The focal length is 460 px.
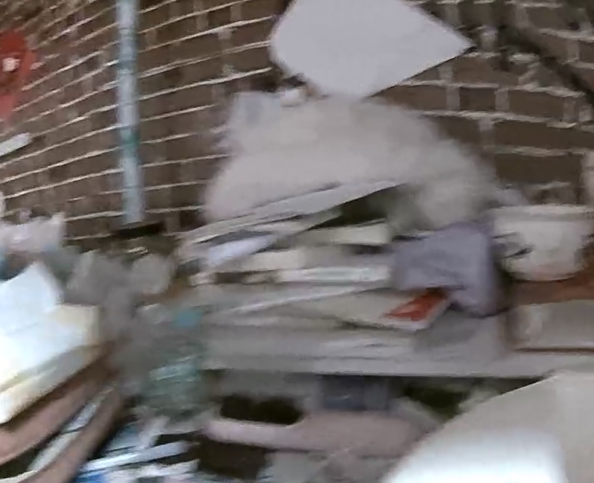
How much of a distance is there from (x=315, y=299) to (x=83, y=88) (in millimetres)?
842

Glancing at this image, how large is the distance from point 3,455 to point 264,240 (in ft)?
1.11

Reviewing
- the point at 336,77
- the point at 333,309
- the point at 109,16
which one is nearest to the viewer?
the point at 333,309

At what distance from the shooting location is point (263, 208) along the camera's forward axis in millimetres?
561

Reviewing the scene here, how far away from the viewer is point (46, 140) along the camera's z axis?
3.401ft

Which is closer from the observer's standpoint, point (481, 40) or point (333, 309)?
point (333, 309)

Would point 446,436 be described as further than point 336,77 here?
No

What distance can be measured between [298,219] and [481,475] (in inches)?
13.38

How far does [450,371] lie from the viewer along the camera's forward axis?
352 millimetres

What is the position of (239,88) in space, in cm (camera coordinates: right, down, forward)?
(-10.2, -28.2, 79.6)

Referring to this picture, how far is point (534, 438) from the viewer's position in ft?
0.53

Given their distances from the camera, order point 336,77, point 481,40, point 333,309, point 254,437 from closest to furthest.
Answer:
point 254,437 → point 333,309 → point 481,40 → point 336,77

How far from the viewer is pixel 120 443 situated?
0.39 m

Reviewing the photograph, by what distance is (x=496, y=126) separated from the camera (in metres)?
0.63

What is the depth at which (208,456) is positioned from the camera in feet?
1.22

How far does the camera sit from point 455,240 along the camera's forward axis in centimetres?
42.6

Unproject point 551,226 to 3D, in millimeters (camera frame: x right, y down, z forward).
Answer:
(219, -24, 354)

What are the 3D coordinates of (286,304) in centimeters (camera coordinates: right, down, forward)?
(-1.1, 6.3, 45.4)

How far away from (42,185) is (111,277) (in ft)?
2.00

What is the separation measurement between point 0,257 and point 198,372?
0.25m

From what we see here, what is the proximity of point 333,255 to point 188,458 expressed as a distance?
25.6cm

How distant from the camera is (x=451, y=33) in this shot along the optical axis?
0.63 metres

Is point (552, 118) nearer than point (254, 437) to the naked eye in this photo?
No
